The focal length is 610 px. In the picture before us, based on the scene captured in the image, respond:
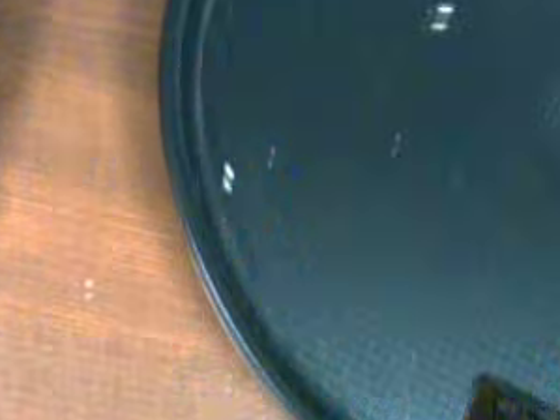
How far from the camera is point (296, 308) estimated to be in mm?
239

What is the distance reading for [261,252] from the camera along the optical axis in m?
0.240

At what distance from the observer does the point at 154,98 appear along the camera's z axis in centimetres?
24.2

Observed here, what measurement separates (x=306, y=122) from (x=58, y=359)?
0.134m

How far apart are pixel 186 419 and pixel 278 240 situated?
75 mm

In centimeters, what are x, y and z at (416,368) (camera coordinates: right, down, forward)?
(5.1, 6.1, 24.7)

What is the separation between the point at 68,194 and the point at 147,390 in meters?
0.080

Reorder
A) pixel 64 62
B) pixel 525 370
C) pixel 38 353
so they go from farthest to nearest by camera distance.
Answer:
1. pixel 525 370
2. pixel 64 62
3. pixel 38 353

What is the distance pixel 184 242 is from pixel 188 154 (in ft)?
0.112

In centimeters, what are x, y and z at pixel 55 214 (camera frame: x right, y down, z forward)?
(-8.6, 0.2, 22.3)

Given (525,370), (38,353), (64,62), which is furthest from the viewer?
(525,370)

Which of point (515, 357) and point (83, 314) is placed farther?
point (515, 357)

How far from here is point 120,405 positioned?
0.714ft

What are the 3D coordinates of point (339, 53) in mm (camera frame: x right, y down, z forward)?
(24, -66, 262)

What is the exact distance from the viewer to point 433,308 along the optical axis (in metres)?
0.253

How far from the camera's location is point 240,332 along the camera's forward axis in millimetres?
226

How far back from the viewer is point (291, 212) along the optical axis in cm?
24.5

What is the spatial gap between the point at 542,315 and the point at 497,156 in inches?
2.61

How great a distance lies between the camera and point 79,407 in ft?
0.701

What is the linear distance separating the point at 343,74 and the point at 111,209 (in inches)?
4.39

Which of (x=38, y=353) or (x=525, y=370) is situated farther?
(x=525, y=370)

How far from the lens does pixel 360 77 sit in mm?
262

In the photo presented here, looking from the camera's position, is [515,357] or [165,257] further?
[515,357]
